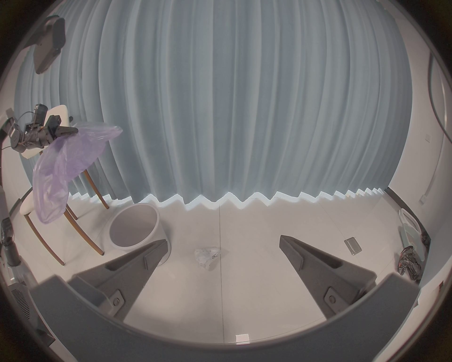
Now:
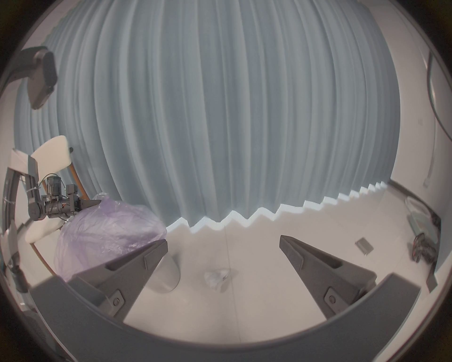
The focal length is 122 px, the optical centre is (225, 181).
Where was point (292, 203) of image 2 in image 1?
[288, 193]
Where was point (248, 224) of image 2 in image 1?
[242, 207]
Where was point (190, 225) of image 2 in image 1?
[185, 202]
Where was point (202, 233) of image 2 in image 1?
[196, 210]
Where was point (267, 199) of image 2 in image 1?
[264, 183]
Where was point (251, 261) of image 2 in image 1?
[241, 243]
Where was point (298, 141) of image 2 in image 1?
[304, 130]
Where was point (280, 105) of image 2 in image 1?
[290, 91]
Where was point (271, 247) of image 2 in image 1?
[263, 232]
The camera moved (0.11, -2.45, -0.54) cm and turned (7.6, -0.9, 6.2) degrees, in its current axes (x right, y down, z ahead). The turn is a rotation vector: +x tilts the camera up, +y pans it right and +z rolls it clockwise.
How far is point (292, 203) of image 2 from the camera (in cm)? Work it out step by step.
Match in image 1: (288, 193)
Lens distortion: too large to triangulate
Estimated depth: about 79.4 cm
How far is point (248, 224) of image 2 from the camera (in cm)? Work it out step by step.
Match in image 1: (242, 207)
Lens distortion: small
Without the rotation = (242, 207) rotated by (-7.6, 0.9, -6.2) degrees = (248, 222)
Shift in y = 222 - 224 = -2 px, too small to triangulate
Estimated depth: about 73.7 cm
